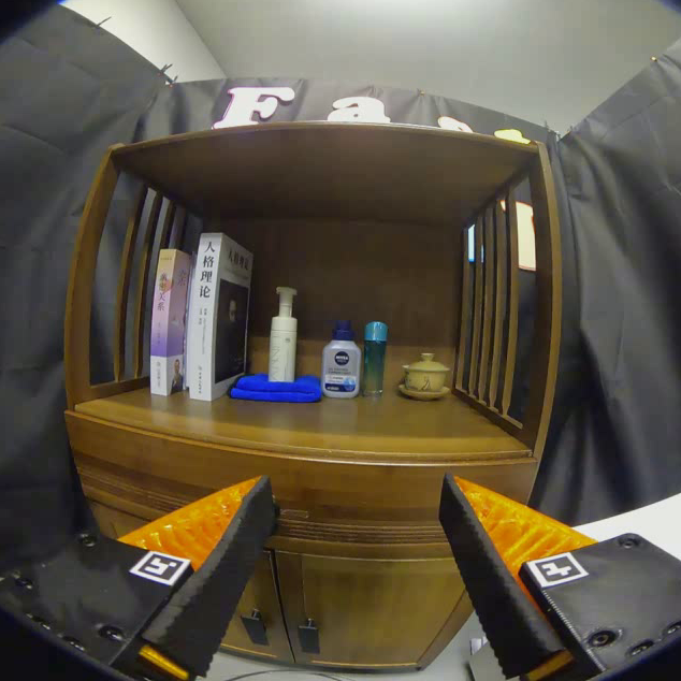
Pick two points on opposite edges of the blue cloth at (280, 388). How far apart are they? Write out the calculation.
Physical size: about 13.3 cm
Endpoints: (234, 387), (320, 389)
Apparent size = sqrt((320 - 234)^2 + (389 - 387)^2) = 86 px
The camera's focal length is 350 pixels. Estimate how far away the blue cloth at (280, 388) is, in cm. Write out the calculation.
Distance = focal length * physical size / apparent size = 350 * 13.3 / 86 = 54.1 cm
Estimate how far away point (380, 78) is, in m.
1.275
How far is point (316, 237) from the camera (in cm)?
67.4
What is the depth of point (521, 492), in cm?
29.9
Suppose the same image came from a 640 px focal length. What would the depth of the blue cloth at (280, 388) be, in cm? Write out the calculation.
Distance = focal length * physical size / apparent size = 640 * 13.3 / 86 = 99.0 cm
